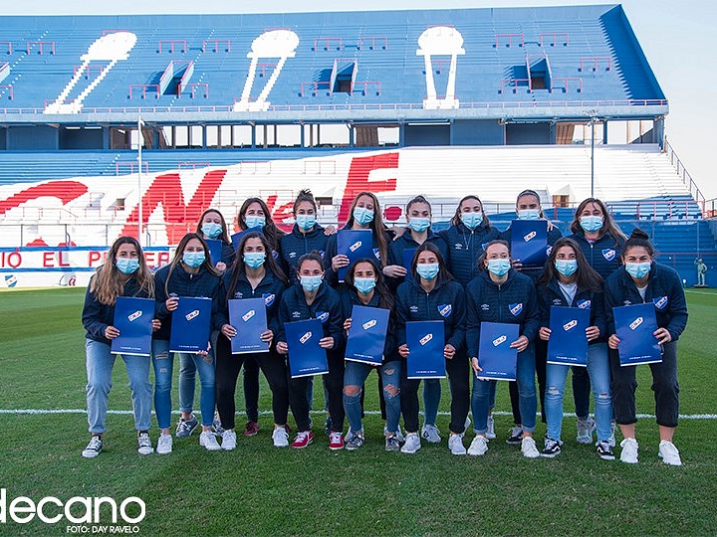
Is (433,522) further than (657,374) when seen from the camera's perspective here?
No

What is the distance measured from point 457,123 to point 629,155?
356 inches

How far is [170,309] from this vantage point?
5542 mm

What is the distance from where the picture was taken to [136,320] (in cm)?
541

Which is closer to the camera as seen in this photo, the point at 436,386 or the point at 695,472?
the point at 695,472

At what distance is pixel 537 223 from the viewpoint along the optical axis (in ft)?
19.6

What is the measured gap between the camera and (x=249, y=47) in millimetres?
44224

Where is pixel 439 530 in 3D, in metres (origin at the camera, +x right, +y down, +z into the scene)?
(0.43, 1.39, 3.89)

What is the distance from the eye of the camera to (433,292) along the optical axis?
5524mm

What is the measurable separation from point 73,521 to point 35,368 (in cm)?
576

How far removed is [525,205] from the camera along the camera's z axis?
6.22m

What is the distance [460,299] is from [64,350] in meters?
7.60

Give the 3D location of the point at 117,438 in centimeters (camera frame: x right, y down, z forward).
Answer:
(-192, 135, 590)

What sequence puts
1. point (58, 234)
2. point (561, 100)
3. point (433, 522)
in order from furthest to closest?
point (561, 100) → point (58, 234) → point (433, 522)

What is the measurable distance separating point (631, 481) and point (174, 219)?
102ft

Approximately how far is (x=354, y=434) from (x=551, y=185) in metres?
31.5

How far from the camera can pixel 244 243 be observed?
572 cm

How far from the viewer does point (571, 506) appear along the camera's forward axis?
4219mm

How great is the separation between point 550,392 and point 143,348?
2.99 meters

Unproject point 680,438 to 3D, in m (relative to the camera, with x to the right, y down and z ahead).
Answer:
(2.52, 1.33, 5.72)

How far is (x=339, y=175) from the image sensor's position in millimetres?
36313

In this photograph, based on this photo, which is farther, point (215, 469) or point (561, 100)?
point (561, 100)

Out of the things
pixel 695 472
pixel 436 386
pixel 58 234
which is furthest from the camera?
pixel 58 234
